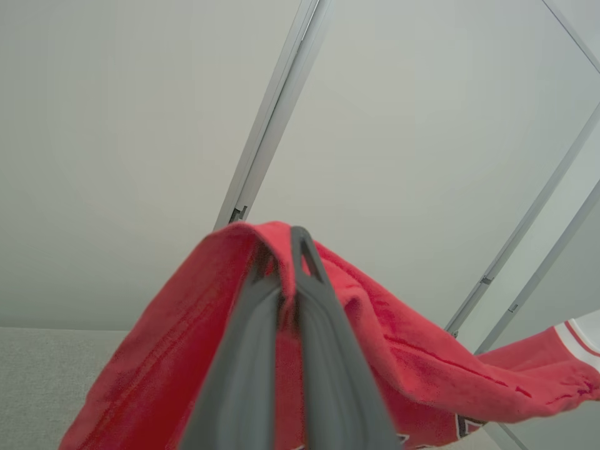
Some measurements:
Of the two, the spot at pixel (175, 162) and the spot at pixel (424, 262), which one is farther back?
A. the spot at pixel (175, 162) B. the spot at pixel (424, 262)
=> B.
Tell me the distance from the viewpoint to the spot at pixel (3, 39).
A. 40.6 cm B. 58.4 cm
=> A.
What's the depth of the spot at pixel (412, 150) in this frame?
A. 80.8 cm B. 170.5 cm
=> A.
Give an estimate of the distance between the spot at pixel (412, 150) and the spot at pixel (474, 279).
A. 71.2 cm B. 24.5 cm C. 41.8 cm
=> A.
